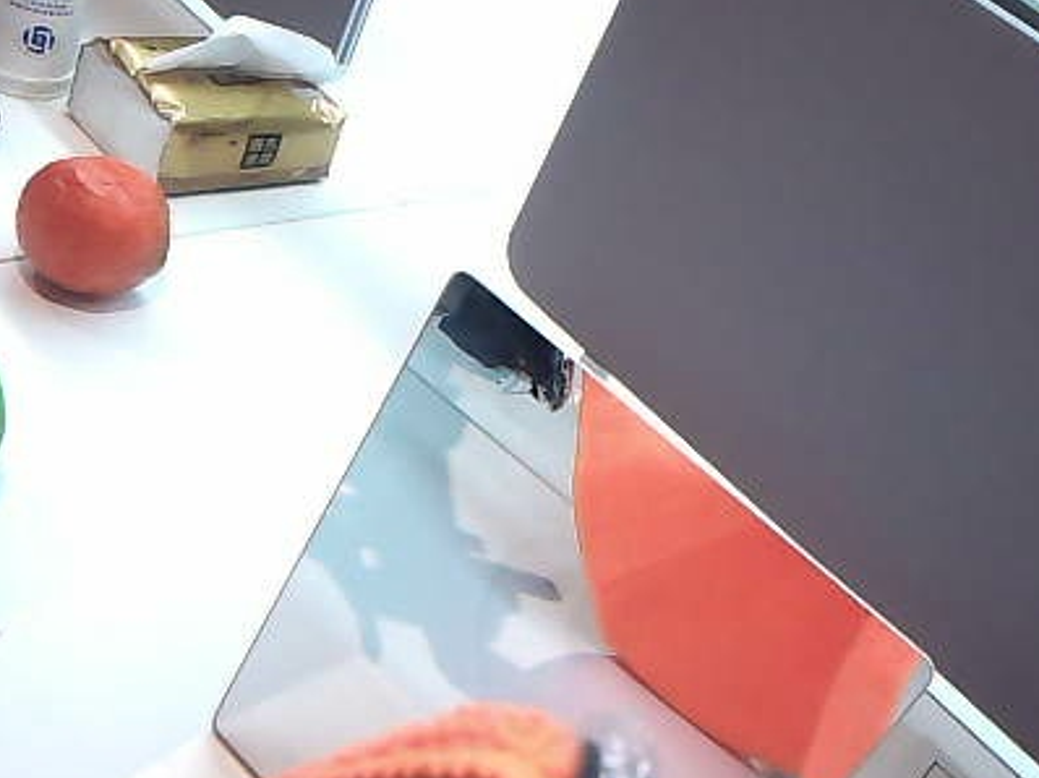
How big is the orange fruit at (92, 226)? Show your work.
Real size ≈ 7.2 cm
Edges: (92, 157), (92, 296)
Size in pixels = 296 - 157 = 139 px
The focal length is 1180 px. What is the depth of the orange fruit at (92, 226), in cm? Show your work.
Distance = focal length · real size / size in pixels = 1180 · 7.2 / 139 = 61.1 cm
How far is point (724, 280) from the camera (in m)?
0.715
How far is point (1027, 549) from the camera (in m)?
0.641
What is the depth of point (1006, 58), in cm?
59.8
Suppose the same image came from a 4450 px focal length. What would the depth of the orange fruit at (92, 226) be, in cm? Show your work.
Distance = focal length · real size / size in pixels = 4450 · 7.2 / 139 = 230.5 cm
